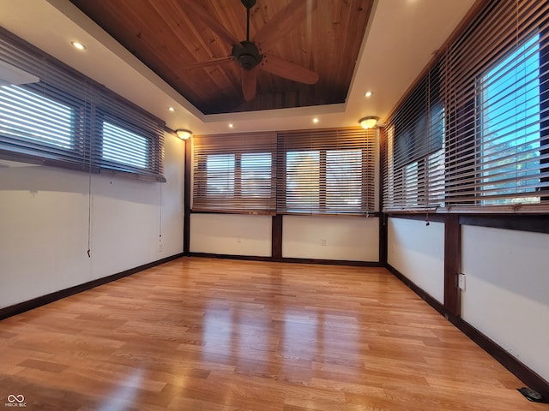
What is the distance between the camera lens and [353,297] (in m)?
2.50

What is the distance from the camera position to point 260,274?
130 inches

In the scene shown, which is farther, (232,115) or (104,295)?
(232,115)

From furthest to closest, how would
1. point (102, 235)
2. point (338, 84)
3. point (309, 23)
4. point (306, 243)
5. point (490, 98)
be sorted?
point (306, 243)
point (338, 84)
point (102, 235)
point (309, 23)
point (490, 98)

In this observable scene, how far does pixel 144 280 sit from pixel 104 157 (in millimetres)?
1674

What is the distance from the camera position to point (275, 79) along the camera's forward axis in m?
3.38

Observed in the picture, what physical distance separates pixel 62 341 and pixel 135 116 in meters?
2.80

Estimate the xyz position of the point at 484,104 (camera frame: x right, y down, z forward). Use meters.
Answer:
(1.49, -0.72, 1.57)

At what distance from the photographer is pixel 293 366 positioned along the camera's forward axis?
138 centimetres

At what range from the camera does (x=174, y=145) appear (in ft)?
13.7

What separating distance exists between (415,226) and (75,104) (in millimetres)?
4157

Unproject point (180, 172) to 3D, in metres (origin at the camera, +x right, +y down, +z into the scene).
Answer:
(-1.86, -0.65, 4.36)

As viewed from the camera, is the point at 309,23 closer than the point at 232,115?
Yes

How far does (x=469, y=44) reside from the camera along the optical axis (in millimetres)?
1672

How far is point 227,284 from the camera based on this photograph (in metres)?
2.84

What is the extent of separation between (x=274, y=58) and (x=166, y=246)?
3491 millimetres

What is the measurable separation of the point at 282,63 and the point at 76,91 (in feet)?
7.54

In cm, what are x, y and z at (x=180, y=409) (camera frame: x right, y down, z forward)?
(-46, 101, 108)

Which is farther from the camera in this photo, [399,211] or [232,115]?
[232,115]

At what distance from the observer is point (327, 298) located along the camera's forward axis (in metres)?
2.46

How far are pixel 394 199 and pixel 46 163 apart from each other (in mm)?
4109

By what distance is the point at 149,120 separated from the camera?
3.43 meters

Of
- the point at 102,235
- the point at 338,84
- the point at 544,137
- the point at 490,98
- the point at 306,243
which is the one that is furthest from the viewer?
the point at 306,243
